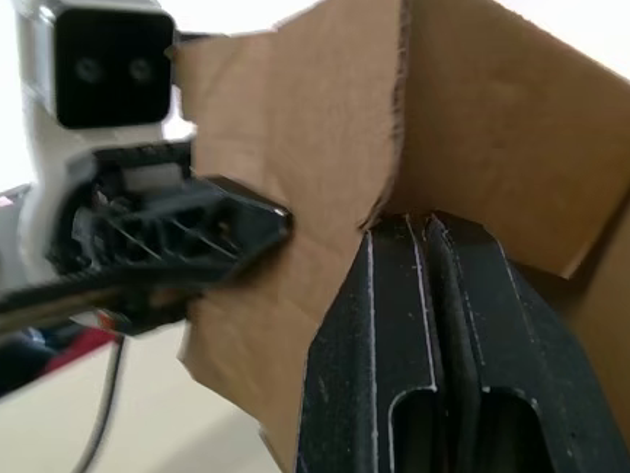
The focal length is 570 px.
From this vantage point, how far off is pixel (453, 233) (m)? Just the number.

0.080

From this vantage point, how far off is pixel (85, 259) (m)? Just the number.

0.186

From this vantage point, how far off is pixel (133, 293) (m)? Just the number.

0.172

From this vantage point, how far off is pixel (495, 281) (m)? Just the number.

0.070

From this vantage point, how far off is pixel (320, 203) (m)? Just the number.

0.111

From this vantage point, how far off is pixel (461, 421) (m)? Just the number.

0.063

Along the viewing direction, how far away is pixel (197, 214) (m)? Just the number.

0.146

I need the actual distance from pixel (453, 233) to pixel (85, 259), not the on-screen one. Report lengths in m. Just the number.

0.140

